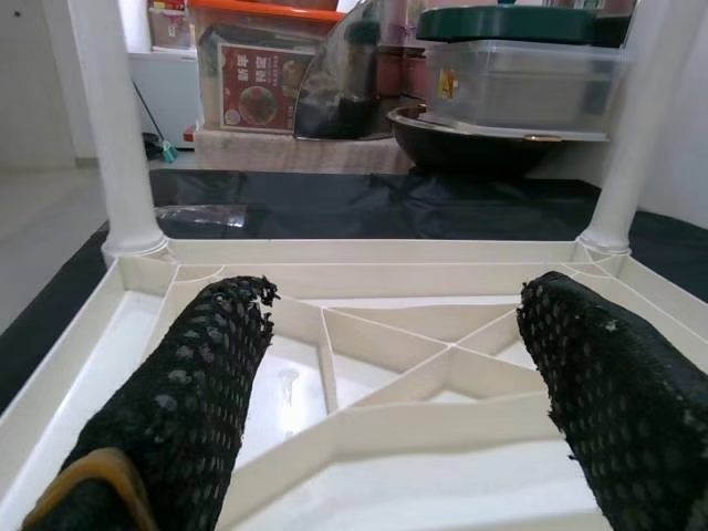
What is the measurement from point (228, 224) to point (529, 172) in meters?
0.585

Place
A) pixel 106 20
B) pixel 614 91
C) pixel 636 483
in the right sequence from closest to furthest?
pixel 636 483, pixel 106 20, pixel 614 91

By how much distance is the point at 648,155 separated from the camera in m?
0.442

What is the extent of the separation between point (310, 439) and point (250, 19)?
101.0 cm

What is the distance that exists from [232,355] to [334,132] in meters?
1.073

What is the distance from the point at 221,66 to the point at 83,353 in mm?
904

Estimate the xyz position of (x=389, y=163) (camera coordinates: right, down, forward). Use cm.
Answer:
(8.5, -24.5, 113.2)

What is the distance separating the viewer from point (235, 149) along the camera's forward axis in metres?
1.077

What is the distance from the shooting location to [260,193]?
676mm

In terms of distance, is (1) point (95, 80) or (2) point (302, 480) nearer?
(2) point (302, 480)

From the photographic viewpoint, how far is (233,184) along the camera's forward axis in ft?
2.330

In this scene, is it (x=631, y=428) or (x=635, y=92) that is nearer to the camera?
(x=631, y=428)

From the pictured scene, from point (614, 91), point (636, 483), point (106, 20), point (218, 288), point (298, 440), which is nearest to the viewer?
point (636, 483)

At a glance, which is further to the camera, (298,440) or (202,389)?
(298,440)

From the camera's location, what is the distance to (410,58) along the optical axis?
111.0 centimetres

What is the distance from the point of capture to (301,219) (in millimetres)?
579

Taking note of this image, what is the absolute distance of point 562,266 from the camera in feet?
1.459

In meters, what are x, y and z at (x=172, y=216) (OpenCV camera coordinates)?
(-0.227, -0.054, 0.550)

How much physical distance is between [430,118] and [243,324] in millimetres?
911

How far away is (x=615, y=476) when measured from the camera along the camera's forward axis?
6.7 cm

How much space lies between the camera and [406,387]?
258 millimetres

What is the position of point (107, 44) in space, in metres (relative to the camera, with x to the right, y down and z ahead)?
(-0.180, -0.156, 0.322)

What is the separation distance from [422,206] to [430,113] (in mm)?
372
